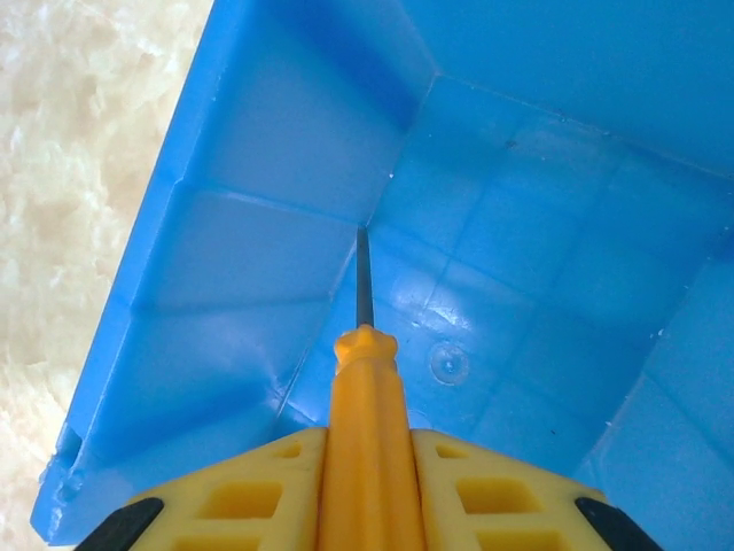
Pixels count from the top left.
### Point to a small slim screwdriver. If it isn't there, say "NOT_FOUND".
<367, 402>

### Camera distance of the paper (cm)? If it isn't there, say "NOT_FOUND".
NOT_FOUND

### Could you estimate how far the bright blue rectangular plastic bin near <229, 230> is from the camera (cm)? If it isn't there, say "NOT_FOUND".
It's 13.3cm away.

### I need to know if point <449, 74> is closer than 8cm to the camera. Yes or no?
no

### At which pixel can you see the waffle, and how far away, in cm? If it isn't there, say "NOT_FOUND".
NOT_FOUND

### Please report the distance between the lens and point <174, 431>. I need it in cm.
About 15.6cm from the camera.

